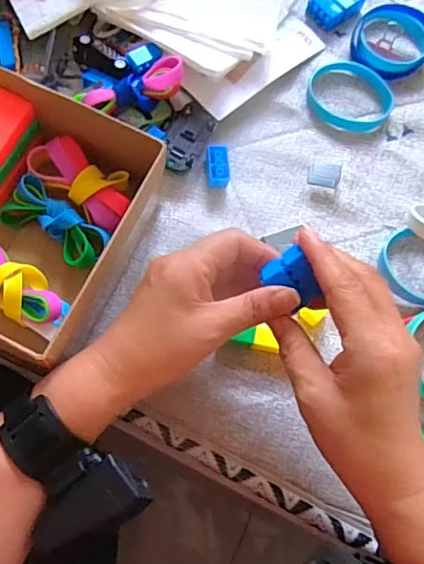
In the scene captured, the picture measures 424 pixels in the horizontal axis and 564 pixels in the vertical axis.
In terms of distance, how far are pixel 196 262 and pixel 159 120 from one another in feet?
0.591

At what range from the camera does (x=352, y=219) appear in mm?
452

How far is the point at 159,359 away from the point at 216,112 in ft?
0.773

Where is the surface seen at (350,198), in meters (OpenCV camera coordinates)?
(0.110, -0.066, 0.456)

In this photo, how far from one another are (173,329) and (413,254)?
23.4 cm

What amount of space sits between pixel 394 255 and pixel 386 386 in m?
0.193

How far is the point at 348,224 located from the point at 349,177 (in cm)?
4.3

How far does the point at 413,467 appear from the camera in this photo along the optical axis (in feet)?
0.932

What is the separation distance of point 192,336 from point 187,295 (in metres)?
0.024

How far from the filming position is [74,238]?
1.257ft

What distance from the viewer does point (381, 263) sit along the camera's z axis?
0.432 meters

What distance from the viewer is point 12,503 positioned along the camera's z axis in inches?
11.19

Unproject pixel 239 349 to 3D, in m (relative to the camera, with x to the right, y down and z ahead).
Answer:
(0.018, 0.052, 0.399)

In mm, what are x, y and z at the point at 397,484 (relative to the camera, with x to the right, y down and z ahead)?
(92, 104, 279)

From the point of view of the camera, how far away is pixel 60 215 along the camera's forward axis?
0.374 m

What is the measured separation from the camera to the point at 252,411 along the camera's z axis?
1.270ft

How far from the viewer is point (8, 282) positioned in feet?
1.117

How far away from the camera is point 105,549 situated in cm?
41.4
